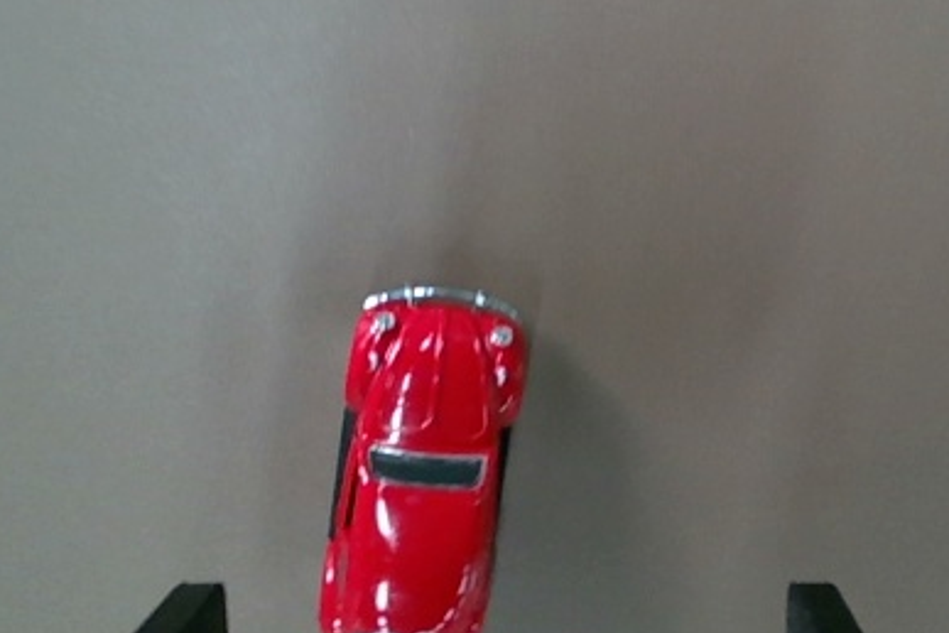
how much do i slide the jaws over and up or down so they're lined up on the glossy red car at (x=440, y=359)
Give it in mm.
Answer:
Shift it 23 mm left and 25 mm up.
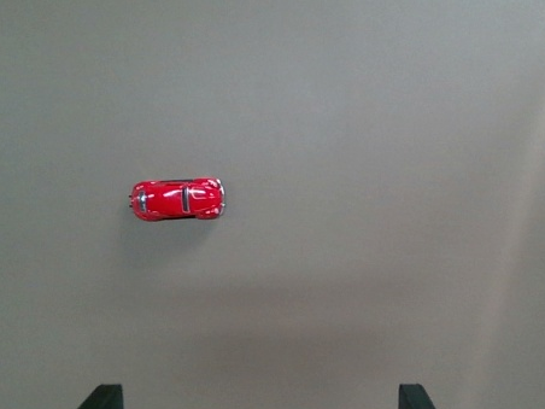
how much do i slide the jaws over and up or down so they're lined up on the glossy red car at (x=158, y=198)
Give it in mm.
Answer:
Shift it 143 mm left and 49 mm up.
